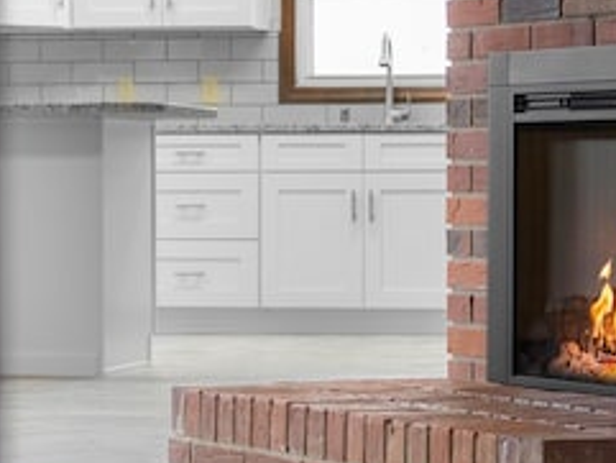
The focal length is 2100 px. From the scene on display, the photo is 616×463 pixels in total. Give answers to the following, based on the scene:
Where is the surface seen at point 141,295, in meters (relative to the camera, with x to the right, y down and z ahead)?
(-0.59, 0.23, 7.63)

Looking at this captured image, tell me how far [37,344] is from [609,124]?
3.38m

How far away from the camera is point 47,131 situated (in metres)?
7.30

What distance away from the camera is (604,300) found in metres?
4.46

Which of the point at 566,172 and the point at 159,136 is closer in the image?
the point at 566,172

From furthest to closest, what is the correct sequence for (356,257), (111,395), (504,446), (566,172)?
(356,257) → (111,395) → (566,172) → (504,446)

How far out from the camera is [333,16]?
9.54 m

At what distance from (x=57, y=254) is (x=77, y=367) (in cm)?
40

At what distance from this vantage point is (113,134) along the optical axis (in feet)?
24.1

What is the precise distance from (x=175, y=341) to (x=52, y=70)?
1.66m

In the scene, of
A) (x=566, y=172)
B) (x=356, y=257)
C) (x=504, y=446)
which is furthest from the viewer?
(x=356, y=257)

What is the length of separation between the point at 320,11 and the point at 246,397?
5269 mm

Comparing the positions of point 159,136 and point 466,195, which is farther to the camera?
point 159,136

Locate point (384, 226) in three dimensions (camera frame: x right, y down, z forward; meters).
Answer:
(0.33, -0.02, 8.97)

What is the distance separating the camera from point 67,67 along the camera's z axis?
9814 millimetres

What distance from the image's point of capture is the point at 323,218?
906cm

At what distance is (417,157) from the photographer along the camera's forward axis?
29.3ft

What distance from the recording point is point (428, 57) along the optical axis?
9.42 metres

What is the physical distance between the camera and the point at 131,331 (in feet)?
24.8

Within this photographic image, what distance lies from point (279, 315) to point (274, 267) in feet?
0.80

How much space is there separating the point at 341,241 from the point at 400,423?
5.06m

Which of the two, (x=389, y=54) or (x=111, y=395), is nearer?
(x=111, y=395)

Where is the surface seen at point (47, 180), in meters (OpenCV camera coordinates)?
(-0.89, -0.18, 7.30)
